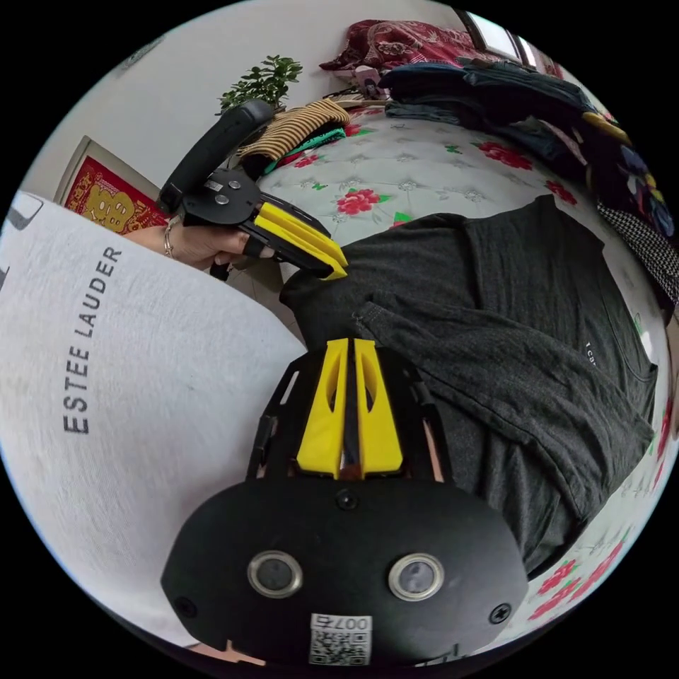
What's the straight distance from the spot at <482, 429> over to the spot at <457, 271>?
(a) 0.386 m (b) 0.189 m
b
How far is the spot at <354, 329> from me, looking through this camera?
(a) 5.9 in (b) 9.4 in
b
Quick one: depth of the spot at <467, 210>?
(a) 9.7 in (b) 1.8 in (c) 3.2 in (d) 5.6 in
a
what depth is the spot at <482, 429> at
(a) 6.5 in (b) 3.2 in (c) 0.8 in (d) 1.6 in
a
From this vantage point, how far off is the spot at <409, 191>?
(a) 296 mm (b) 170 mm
a
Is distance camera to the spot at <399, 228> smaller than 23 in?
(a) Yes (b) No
a
